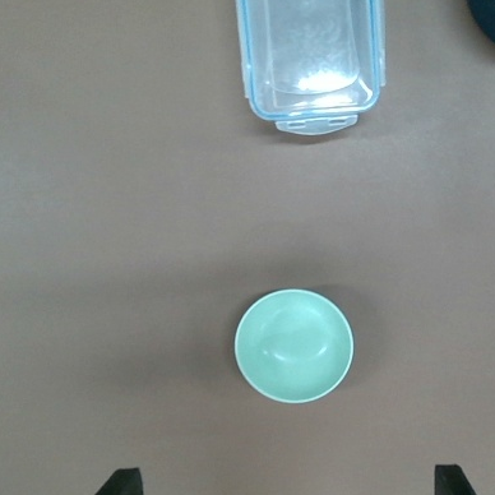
Looking at the picture, what's the actual width of the green bowl, in mm? Return JSON. -> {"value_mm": 136}
Need depth of the green bowl from the camera. Give it in mm. Return JSON. -> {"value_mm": 606}
